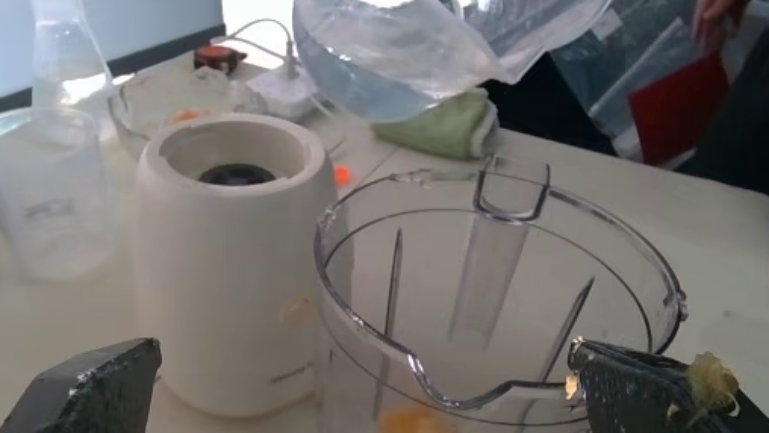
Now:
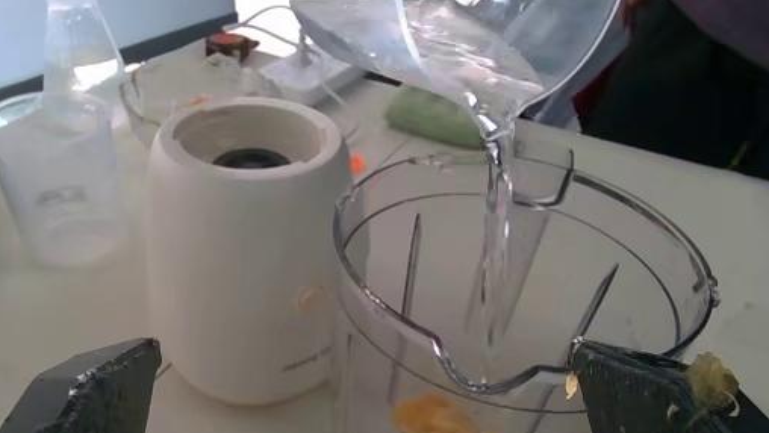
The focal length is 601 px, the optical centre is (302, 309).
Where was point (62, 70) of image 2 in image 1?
[51, 84]
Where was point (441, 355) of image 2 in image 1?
[417, 371]
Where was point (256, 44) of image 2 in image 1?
[244, 56]
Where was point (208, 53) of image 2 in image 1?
[196, 66]
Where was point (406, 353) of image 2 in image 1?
[385, 368]
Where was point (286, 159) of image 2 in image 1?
[271, 175]
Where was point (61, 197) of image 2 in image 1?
[49, 212]
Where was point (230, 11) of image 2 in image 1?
[219, 23]
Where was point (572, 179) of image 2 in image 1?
[549, 194]
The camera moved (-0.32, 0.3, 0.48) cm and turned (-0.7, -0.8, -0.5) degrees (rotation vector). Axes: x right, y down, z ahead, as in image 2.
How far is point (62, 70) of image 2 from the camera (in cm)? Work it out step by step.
Match in image 1: (51, 84)
Lens distortion: small
Without the rotation = (51, 84) rotated by (0.7, 0.8, 0.5) degrees = (62, 75)
Disparity in y = 75 - 70 = 5 px, too small to triangulate
Depth ≈ 61.6 cm
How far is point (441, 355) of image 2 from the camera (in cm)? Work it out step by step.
Match in image 1: (417, 371)
Lens distortion: small
Without the rotation = (417, 371) rotated by (0.7, 0.8, 0.5) degrees = (425, 365)
Disparity in x = 425 - 441 = -16 px
Pixels from centre = 425 - 302 = 123 px
Depth = (focal length × move right - pixels from centre × move ahead) / disparity = (601 × (-0.32) - 123 × 0.48) / (-16) = (-192.32 - 59.04) / (-16) = -251.36 / (-16) = 15.7 cm
